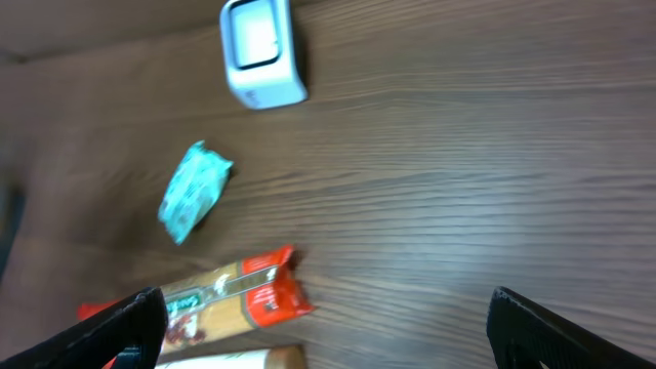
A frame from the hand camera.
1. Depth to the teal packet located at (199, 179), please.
About 0.444 m.
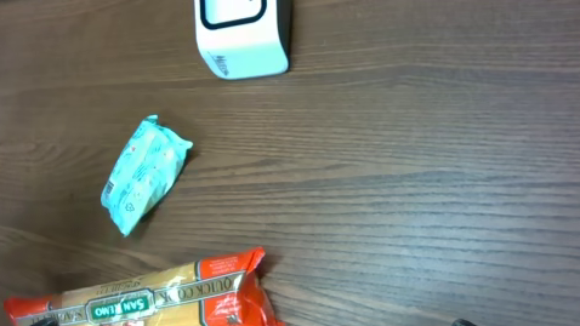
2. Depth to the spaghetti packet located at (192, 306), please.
About 0.357 m.
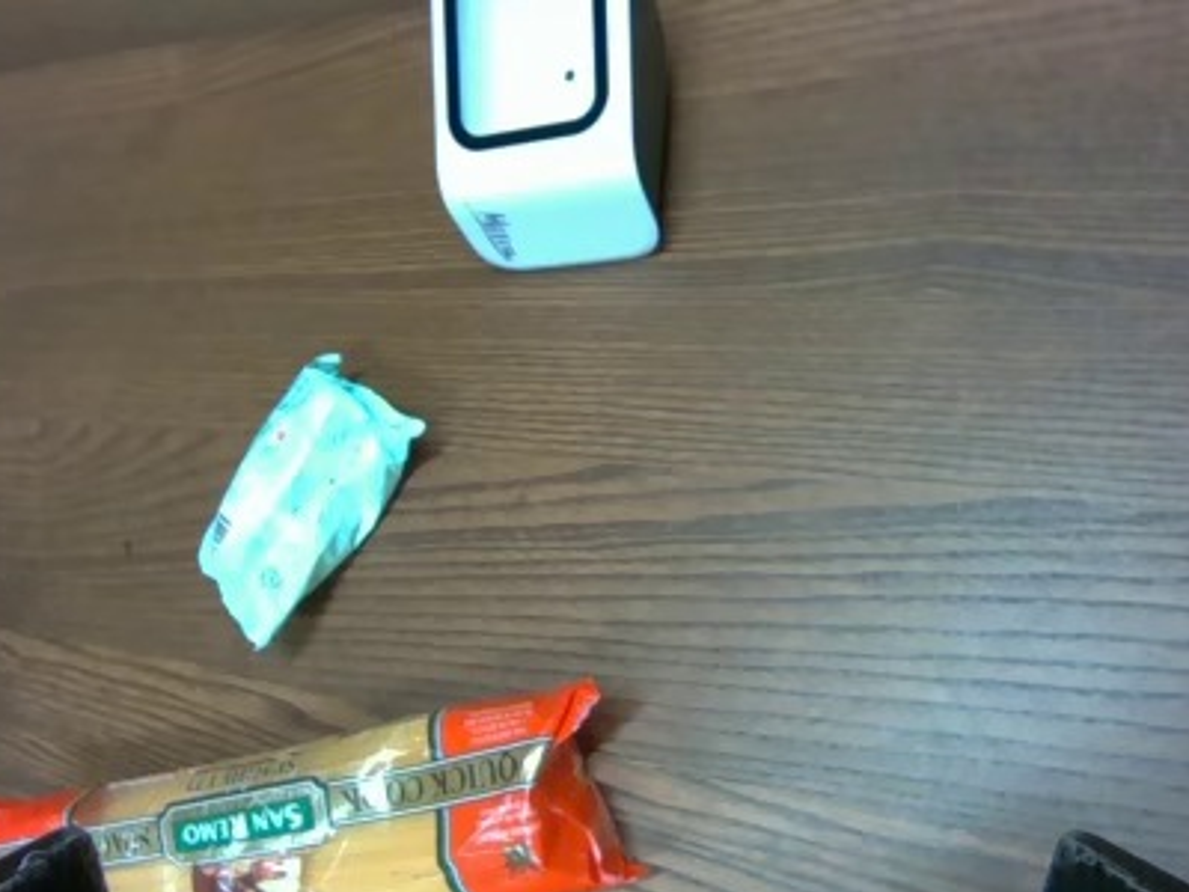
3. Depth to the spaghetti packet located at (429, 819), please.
About 0.356 m.
